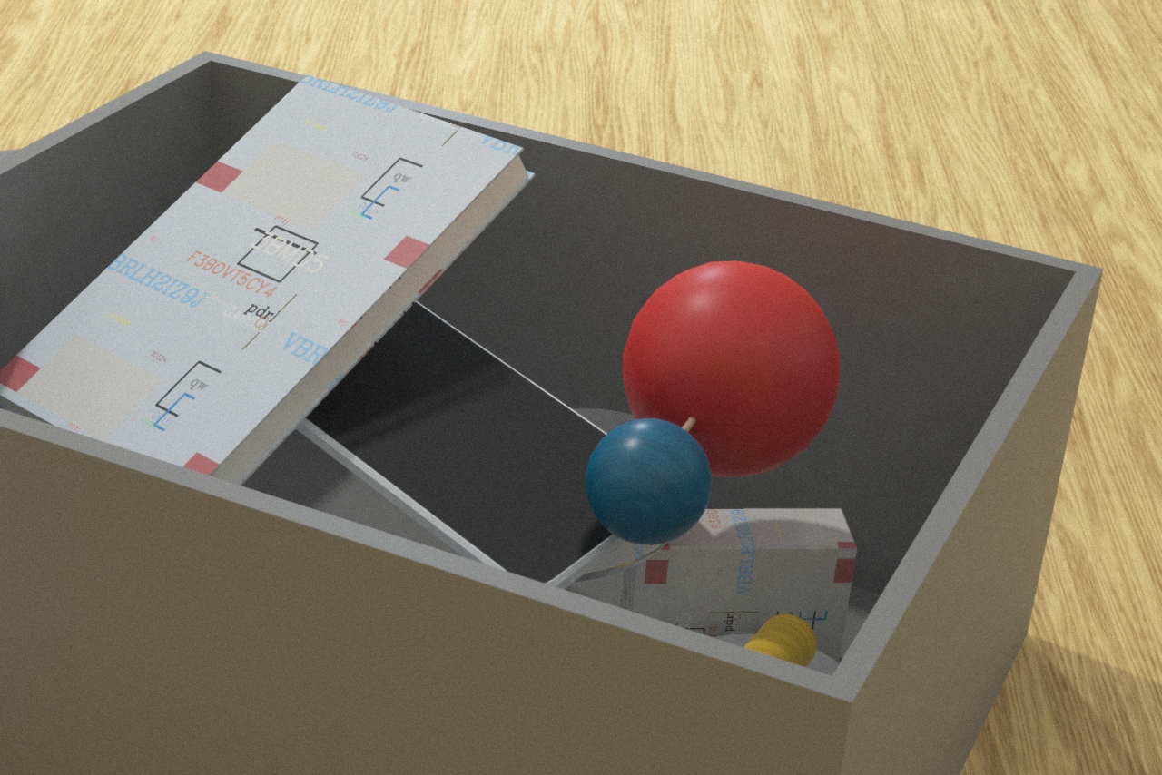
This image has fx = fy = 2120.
Say the depth of the phone located at (467, 450). I need it in mm. A rough figure will do. Return JSON. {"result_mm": 751}
What's the distance from my viewpoint to the book located at (265, 281) in mm? A rough figure will do. Return JSON. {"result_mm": 782}
What's the depth to the ball located at (648, 481) in mm? A rough figure will do. Return JSON. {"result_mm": 694}
Camera-to-pixel (706, 550) range in mm? A rough figure will do. Return JSON. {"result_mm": 795}
How far away does pixel (806, 633) sit from the point where this was shot in mm? A rough figure will do. Return JSON. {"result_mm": 773}
